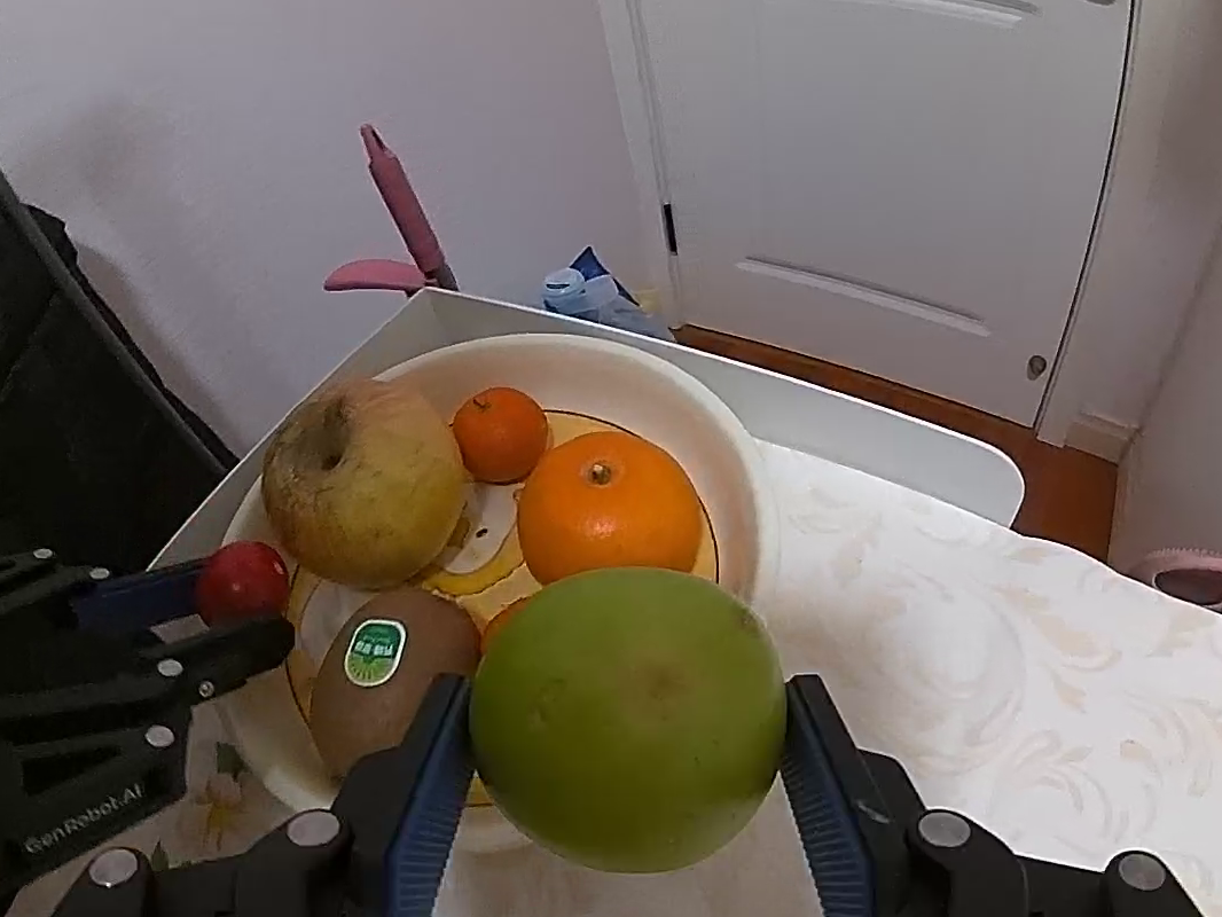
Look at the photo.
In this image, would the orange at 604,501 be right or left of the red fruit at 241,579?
right
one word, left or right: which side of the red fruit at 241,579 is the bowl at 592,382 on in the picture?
right
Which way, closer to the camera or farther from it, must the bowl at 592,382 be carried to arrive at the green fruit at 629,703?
closer
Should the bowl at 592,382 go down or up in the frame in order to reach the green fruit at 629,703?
down
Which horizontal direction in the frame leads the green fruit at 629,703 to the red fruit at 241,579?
left
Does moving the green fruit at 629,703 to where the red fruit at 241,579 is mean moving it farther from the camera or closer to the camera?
farther
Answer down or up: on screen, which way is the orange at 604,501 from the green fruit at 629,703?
up
